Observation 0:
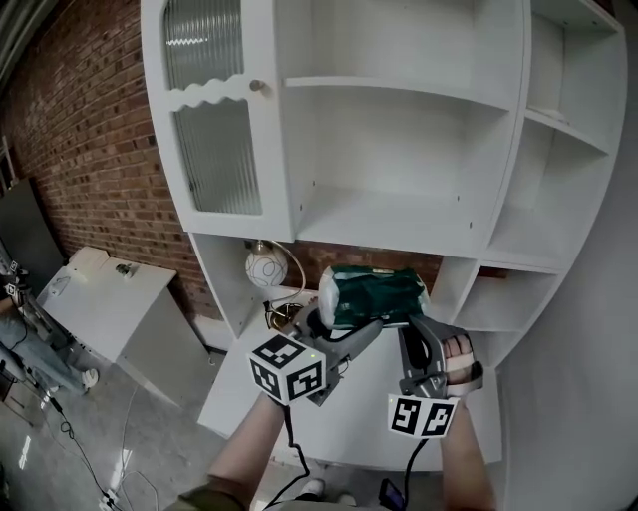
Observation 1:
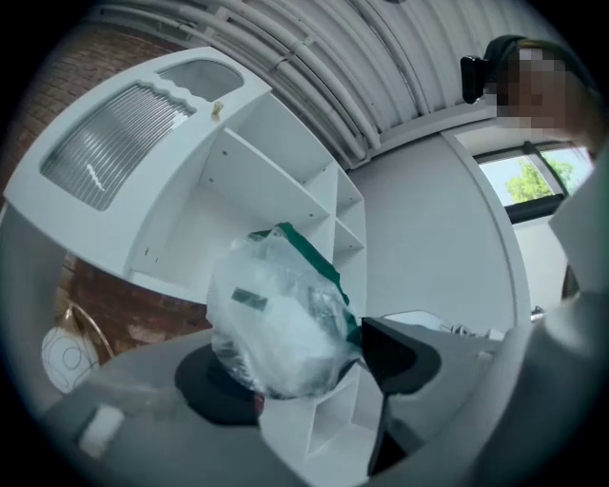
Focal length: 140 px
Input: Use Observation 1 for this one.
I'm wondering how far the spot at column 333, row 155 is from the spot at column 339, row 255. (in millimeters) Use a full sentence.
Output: The distance separating the spot at column 339, row 255 and the spot at column 333, row 155 is roughly 991 millimetres.
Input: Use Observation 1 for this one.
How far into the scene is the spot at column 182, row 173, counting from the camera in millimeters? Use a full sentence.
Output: The camera's distance to the spot at column 182, row 173 comes out to 171 millimetres.
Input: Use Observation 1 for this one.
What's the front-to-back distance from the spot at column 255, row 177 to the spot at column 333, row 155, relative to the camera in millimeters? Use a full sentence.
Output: Along the optical axis, the spot at column 333, row 155 is offset behind the spot at column 255, row 177 by 831 millimetres.
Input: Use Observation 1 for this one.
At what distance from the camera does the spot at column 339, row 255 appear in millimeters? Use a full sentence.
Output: Looking through the camera, the spot at column 339, row 255 is about 706 millimetres away.
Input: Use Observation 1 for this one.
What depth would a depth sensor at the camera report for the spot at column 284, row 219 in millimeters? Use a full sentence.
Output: Looking through the camera, the spot at column 284, row 219 is about 511 millimetres away.
